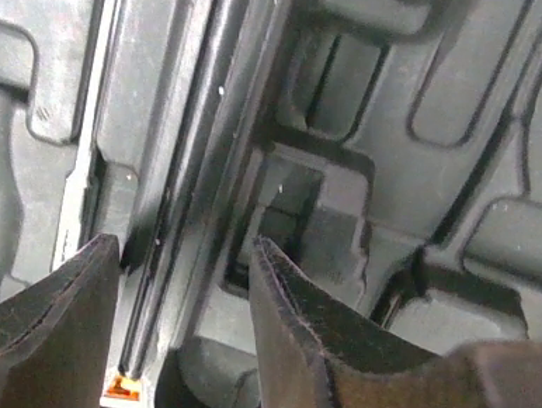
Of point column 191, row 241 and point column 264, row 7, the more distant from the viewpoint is point column 191, row 241.
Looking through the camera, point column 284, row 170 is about 5.3 in away.
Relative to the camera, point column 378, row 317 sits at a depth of 6.3 in.
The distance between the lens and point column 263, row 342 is 4.3 in.
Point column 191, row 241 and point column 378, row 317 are 2.3 in apart.
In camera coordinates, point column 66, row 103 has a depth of 5.3 in.
